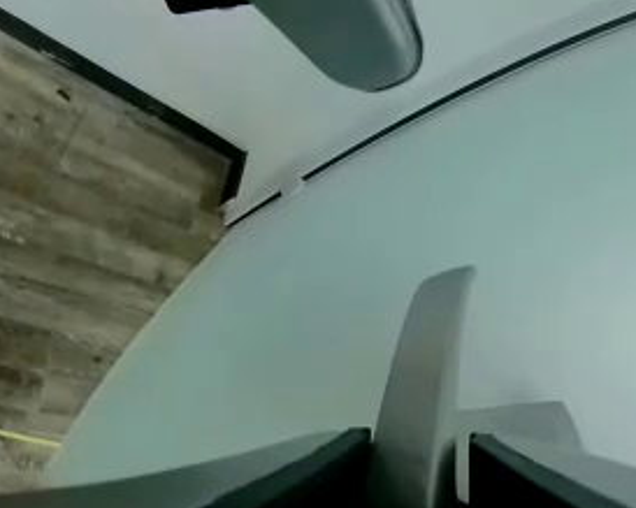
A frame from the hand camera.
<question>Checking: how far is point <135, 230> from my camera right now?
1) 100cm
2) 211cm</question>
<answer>1)</answer>
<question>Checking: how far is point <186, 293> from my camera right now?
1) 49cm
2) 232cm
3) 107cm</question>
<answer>3)</answer>
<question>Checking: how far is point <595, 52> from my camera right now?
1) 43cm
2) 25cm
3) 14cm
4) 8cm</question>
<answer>1)</answer>
